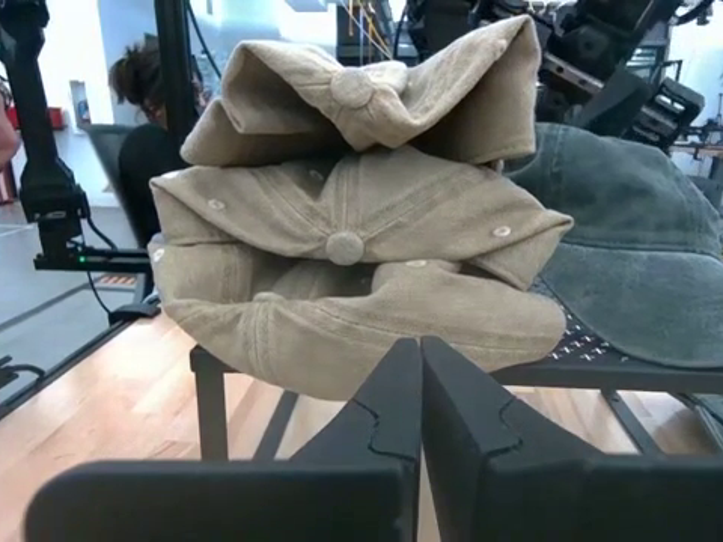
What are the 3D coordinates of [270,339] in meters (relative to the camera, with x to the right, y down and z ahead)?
(-0.036, 0.027, 0.194)

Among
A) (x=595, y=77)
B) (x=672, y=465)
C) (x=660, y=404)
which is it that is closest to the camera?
(x=672, y=465)

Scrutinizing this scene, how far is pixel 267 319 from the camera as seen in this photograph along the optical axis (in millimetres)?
195

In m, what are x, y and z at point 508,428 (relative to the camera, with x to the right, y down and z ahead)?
(0.020, 0.021, 0.065)

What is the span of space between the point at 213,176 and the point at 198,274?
4.4 centimetres

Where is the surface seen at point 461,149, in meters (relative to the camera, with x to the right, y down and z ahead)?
(0.043, -0.052, 0.210)

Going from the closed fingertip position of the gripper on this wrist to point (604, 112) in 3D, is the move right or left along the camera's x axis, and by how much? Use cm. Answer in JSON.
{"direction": "right", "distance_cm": 16.1}

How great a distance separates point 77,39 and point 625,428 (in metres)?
4.72

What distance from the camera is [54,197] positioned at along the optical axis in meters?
0.76

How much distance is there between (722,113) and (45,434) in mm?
5471

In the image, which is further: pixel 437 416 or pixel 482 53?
pixel 482 53

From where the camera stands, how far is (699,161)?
4.01m

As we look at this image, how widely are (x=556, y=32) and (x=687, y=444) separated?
0.34 meters

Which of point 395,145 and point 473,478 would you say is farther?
point 395,145

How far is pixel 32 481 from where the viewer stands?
1.168 feet

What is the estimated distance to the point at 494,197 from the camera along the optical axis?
197mm

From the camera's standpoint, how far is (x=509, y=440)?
0.204ft

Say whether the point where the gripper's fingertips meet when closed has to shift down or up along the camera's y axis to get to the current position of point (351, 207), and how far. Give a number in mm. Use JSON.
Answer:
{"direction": "up", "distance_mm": 46}

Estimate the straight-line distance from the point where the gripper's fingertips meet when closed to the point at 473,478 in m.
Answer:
0.04

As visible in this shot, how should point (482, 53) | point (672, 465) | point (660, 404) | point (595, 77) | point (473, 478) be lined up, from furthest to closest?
point (660, 404) > point (595, 77) > point (482, 53) > point (473, 478) > point (672, 465)

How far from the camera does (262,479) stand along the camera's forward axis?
0.04 meters

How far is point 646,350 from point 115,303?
0.70m

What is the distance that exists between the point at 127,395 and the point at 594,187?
1.420 ft

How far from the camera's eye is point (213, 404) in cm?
27.6

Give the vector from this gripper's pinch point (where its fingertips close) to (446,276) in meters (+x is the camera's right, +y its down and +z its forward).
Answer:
(0.019, -0.017, 0.081)

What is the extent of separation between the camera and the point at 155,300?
2.230ft

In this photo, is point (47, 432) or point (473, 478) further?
point (47, 432)
